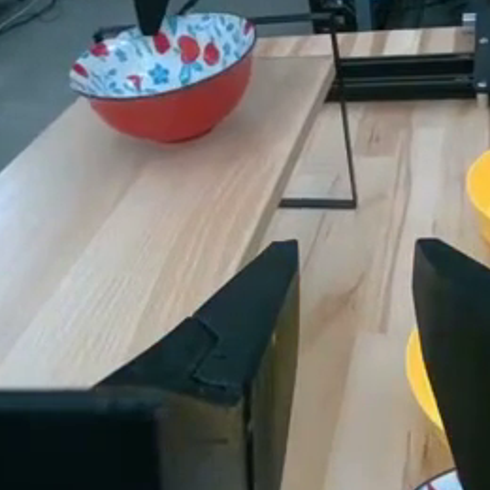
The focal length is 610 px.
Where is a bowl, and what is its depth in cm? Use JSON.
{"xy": [185, 93], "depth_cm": 34.2}
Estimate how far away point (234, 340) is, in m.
0.07
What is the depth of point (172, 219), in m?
0.33
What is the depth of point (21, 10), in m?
3.95
